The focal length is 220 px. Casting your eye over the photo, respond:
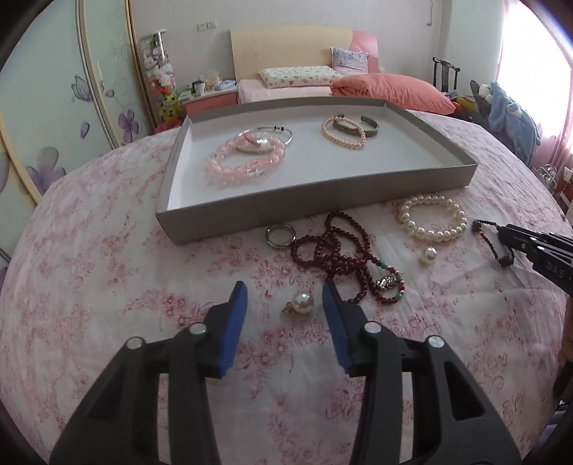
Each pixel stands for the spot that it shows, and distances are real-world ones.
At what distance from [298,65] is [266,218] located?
216.2cm

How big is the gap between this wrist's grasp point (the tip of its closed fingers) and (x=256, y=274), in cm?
2.3

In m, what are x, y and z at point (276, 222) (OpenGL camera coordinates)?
(-0.007, 0.008, -0.165)

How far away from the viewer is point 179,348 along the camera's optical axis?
63mm

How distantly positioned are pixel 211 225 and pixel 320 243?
0.077 meters

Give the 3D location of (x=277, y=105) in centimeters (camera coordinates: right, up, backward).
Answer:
(-1.2, 18.6, -28.2)

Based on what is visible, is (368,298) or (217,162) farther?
(217,162)

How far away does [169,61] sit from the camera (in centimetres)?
125.3

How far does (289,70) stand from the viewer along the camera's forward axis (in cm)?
149.9

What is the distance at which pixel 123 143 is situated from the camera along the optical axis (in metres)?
1.146

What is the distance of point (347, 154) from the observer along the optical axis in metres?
0.230

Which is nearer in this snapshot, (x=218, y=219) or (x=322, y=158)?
(x=218, y=219)

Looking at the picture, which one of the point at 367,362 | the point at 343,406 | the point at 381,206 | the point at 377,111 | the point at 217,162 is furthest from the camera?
the point at 377,111

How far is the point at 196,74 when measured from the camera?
59.86 inches

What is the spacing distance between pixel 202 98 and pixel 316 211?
182.9 centimetres

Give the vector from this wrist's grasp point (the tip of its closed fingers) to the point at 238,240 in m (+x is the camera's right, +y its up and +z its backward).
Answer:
(-0.034, 0.030, -0.028)

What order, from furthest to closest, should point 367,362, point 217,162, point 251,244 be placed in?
point 217,162
point 251,244
point 367,362

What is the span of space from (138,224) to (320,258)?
166 millimetres

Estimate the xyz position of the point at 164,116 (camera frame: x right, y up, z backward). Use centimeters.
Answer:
(-110.6, 106.3, -157.4)

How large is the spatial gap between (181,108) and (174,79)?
320 mm

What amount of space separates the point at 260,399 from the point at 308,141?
256 mm

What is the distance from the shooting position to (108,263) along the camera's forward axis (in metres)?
0.145

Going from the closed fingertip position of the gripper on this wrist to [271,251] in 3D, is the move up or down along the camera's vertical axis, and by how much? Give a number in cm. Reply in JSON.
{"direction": "up", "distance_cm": 2.2}

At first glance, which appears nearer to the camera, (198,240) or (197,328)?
(197,328)

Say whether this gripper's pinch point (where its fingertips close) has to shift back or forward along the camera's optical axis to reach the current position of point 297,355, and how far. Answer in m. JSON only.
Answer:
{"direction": "back", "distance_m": 0.023}

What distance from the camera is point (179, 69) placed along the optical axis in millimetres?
1417

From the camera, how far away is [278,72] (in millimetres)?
1462
